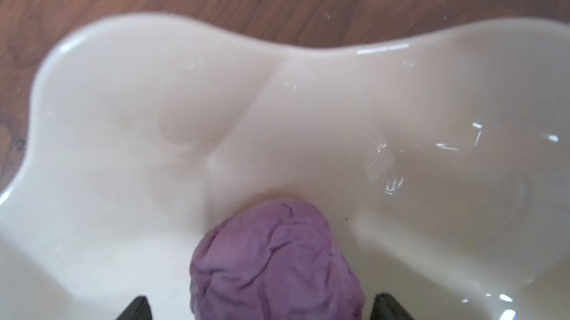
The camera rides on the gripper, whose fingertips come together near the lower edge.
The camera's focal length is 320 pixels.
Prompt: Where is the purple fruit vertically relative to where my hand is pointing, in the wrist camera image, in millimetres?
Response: up 13mm

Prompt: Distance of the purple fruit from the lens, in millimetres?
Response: approx. 88mm

